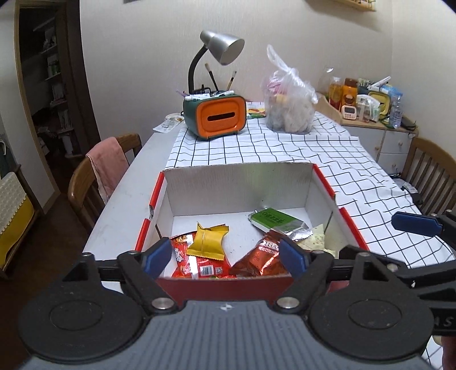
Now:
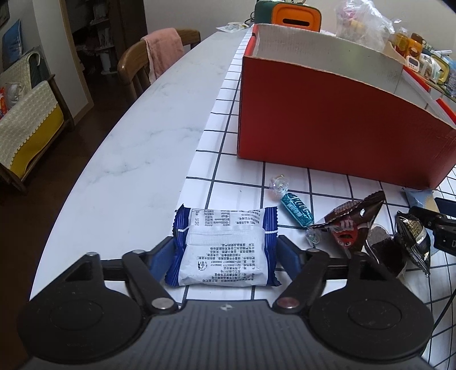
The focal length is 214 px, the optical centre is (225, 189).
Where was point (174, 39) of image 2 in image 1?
[115, 150]
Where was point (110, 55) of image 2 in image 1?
[71, 137]
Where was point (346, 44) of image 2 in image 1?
[248, 167]
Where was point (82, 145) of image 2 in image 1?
[54, 237]
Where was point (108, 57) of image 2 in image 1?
[70, 140]
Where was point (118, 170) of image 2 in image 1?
hidden
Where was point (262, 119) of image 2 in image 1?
hidden
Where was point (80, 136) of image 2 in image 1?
[52, 226]
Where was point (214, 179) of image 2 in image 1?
hidden
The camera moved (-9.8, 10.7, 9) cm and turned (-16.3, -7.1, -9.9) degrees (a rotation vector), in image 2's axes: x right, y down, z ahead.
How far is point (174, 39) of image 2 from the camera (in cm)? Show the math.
In image 1: (115, 150)
Lens distortion: too large to triangulate
Depth ~ 57.7 cm
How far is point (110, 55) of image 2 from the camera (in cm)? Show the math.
In image 1: (71, 137)
Lens distortion: too large to triangulate
Depth ~ 215.4 cm
